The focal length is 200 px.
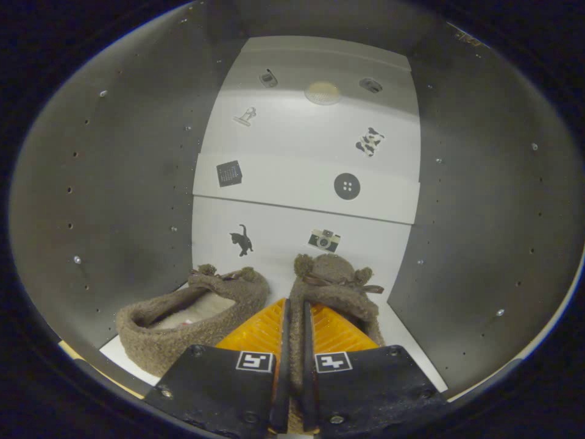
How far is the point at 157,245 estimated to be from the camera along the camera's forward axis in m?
0.154

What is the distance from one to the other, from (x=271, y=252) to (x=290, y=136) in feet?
0.462

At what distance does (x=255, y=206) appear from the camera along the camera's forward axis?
20.1cm

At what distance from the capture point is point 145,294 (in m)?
0.134

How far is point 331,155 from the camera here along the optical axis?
192 mm

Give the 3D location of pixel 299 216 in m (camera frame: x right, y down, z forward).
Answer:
(0.007, -0.003, 0.201)

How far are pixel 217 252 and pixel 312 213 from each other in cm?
11.6

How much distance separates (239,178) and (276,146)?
0.054m

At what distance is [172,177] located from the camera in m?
0.161

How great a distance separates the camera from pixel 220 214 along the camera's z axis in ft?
0.668

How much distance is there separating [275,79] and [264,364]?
286mm

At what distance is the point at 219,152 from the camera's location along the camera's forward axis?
0.193 meters

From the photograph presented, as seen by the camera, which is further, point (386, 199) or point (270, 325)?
point (386, 199)

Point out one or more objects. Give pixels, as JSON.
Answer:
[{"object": "shoe cabinet", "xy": [113, 183]}, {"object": "white shelf", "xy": [412, 347]}, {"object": "fuzzy brown slipper", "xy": [334, 286]}]

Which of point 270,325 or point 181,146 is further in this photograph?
point 181,146

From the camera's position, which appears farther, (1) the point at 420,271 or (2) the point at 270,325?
(1) the point at 420,271

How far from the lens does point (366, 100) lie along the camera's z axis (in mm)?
182

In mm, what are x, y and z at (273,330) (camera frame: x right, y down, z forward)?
(-11, 73, 99)
